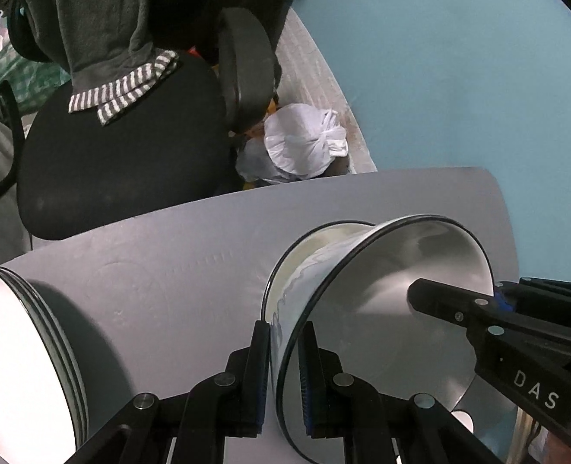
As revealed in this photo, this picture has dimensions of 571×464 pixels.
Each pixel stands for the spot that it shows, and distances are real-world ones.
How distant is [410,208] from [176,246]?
0.682 ft

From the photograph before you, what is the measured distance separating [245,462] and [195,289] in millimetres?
150

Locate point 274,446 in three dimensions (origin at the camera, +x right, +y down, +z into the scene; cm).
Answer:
(-0.9, 17.0, 16.1)

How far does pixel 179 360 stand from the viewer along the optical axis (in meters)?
0.16

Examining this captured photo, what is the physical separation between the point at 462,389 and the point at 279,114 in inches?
25.74

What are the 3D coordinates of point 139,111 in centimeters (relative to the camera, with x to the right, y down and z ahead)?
(-27.4, -23.6, 41.2)

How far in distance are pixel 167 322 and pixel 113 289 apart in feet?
0.15

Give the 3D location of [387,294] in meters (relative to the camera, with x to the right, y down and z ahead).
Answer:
(0.056, 0.033, 0.135)

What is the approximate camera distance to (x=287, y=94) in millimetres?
887

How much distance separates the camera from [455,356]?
0.12 meters

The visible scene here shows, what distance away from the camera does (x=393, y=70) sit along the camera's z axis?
424 millimetres

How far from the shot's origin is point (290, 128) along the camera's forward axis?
2.019ft

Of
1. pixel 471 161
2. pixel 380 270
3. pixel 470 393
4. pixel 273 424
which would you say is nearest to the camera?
pixel 380 270

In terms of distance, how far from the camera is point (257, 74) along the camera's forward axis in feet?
0.98

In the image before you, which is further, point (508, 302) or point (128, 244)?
point (128, 244)

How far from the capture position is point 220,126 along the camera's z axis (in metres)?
0.44

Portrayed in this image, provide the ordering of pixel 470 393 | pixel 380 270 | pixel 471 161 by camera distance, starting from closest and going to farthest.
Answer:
pixel 380 270 < pixel 470 393 < pixel 471 161

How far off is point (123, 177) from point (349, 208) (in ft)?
1.24

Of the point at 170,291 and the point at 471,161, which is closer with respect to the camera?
the point at 170,291

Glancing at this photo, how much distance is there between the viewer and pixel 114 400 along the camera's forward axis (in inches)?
5.43

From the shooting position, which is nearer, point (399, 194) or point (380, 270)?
point (380, 270)

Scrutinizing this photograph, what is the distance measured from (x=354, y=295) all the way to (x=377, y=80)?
52.2cm

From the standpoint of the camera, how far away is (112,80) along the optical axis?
390 millimetres
